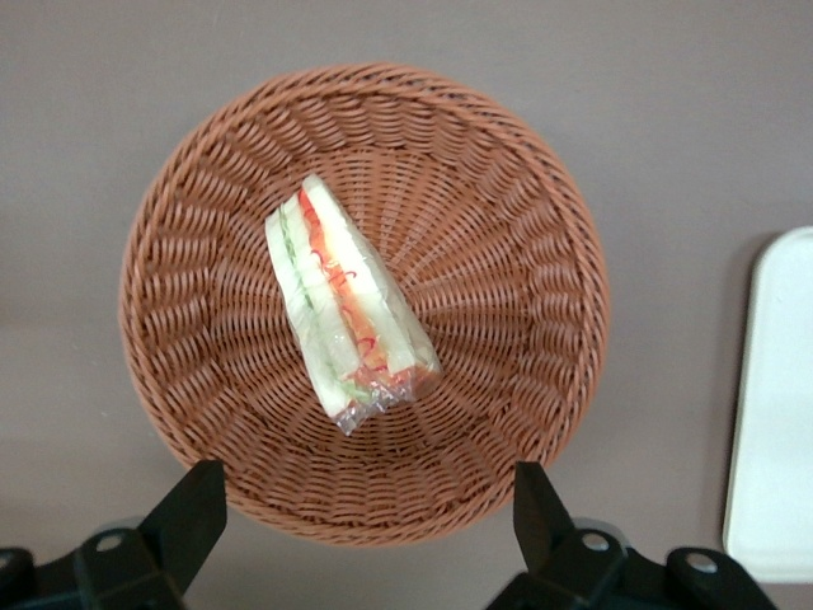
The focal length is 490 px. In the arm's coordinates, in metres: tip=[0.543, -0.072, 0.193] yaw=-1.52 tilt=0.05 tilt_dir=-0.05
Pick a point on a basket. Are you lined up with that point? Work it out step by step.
Basket: pixel (473, 212)
Going straight down, the gripper lands at: (381, 411)
Error right in the image ≈ 0.057 m
Error up in the image ≈ 0.097 m
Image right, in the arm's axes = (cos(yaw), sin(yaw)) = (cos(-1.52), sin(-1.52)) = (0.051, -0.999)
Image up, in the arm's axes = (-sin(yaw), cos(yaw)) = (0.999, 0.051)
Move = error right * image right + error up * image up = 0.057 * (0.051, -0.999) + 0.097 * (0.999, 0.051) = (0.100, -0.052) m
Target = tip + move = (0.543, -0.072) + (0.100, -0.052) = (0.643, -0.124) m
Length of the move = sqrt(0.100^2 + (-0.052)^2) = 0.113 m
Lined up (within 0.02 m)? 0.113 >= 0.02, so no
